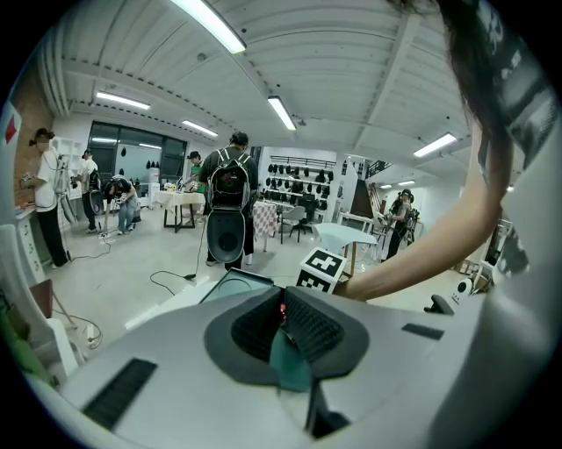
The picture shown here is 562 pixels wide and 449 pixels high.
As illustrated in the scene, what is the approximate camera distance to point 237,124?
131.70 inches

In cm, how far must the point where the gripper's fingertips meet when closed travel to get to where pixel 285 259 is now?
194.2

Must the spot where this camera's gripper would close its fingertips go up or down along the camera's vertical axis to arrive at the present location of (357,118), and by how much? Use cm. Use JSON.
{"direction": "up", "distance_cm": 222.0}

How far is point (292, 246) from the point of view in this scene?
2.477m

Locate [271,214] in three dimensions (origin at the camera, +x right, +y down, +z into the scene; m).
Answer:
(-0.145, -0.125, 1.900)

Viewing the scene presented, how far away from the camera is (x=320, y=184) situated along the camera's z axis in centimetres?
354.7

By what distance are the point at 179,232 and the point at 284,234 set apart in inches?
85.45

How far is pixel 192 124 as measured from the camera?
101.28 inches

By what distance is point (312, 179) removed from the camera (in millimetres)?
3642

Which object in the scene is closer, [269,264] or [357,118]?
[269,264]

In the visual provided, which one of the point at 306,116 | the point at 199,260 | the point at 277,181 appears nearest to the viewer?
the point at 199,260

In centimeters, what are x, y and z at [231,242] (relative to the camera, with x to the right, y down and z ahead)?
(-46.6, 18.0, 117.5)

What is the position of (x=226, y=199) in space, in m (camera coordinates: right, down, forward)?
(-0.479, -0.207, 1.102)

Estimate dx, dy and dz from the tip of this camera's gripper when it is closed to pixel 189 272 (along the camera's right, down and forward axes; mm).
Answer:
(-1051, 504, 1158)

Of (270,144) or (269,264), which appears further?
(270,144)

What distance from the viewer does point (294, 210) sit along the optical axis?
2442 millimetres

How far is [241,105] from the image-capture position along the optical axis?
2356 millimetres

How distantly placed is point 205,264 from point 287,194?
2953mm

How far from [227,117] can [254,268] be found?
12.794 ft

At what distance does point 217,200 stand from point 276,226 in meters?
1.169

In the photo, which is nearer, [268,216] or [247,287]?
[247,287]

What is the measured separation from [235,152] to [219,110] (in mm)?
2883

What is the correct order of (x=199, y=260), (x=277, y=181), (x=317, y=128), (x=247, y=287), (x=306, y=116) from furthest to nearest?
(x=277, y=181), (x=317, y=128), (x=306, y=116), (x=199, y=260), (x=247, y=287)

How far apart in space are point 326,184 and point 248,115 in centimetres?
278.4

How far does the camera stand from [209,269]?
55.32 inches

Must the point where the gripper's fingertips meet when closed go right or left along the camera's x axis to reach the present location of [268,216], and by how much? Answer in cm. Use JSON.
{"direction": "left", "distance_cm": 19.2}

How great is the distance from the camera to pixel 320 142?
368.1cm
